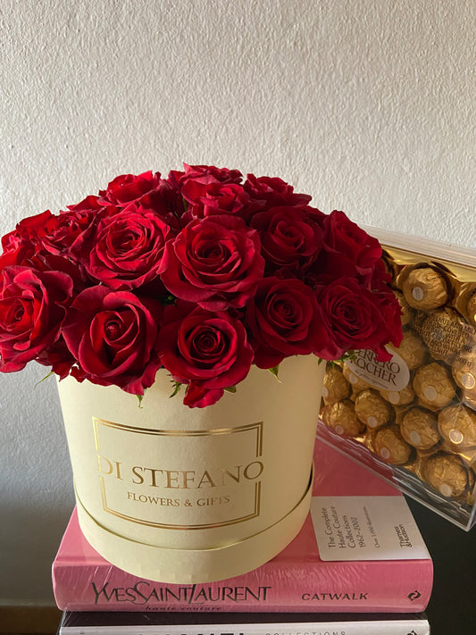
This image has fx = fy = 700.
What is the length of the book spine at [256, 589] at its widest or tallest, whichever is longer?
=> 283 mm
Width across the round flower box at [194, 472], please.
=> 165 mm
What distance is the round flower box at [194, 472] from the camera at?
=> 466 mm
how far away is the pink book at [302, 577] from the camera in this shot
=> 528 mm
